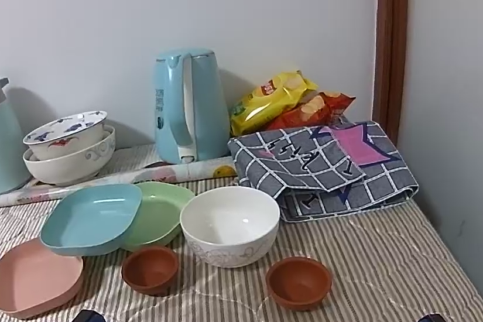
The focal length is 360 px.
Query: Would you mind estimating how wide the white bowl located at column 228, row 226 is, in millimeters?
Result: 122 millimeters
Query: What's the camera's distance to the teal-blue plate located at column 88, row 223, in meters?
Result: 0.480 meters
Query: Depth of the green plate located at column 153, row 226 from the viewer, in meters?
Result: 0.517 meters
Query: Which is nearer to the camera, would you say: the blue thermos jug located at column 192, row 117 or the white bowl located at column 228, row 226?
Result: the white bowl
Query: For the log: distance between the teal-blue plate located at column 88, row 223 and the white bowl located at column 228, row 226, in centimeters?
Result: 20.5 centimeters
